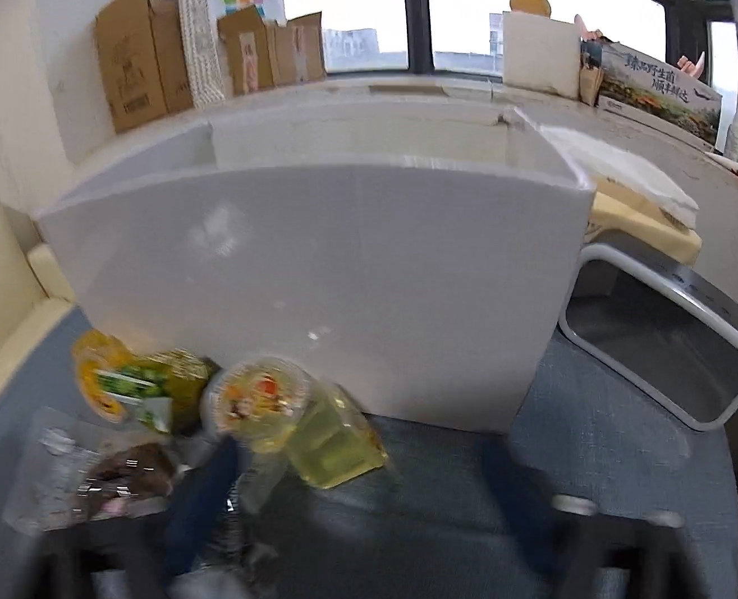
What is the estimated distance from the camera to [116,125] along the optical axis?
648 millimetres

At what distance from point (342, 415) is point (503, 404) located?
0.070 meters

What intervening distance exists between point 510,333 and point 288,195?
8.5 centimetres

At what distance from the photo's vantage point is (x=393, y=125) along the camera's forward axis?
261mm

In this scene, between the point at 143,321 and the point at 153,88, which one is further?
the point at 153,88

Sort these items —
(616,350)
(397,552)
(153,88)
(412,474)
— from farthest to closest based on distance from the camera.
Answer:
1. (153,88)
2. (616,350)
3. (412,474)
4. (397,552)

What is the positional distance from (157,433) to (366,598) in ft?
0.435

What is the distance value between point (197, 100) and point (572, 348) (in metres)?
0.890

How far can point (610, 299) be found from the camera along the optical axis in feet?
0.736

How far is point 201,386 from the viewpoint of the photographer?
0.492 feet

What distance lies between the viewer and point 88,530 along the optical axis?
0.170 feet

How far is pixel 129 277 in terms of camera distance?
0.145m

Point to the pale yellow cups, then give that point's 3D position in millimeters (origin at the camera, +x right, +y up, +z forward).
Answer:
(319, 438), at (-20, -56, 132)

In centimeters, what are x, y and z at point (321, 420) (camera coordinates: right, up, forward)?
(-1.9, -4.9, 13.4)

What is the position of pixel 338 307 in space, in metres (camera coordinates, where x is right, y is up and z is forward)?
(-0.011, -0.003, 0.124)

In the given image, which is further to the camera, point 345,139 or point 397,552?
point 345,139

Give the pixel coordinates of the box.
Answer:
(308, 292)

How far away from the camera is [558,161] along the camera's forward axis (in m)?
0.117

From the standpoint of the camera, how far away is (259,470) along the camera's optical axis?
0.141 metres
